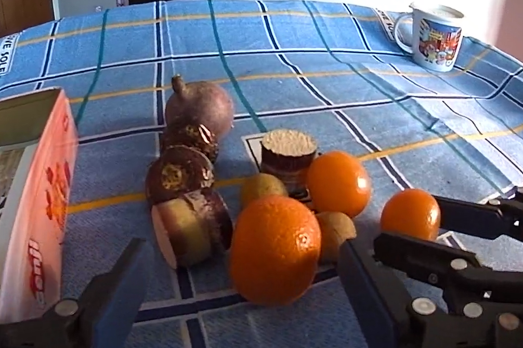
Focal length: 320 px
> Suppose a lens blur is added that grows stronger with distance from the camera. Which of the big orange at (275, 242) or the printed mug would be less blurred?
the big orange
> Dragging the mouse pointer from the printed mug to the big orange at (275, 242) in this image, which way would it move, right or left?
left
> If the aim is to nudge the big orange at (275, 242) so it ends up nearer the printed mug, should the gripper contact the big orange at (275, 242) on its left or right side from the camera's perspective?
left
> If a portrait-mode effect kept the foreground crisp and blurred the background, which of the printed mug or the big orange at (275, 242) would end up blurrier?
the printed mug
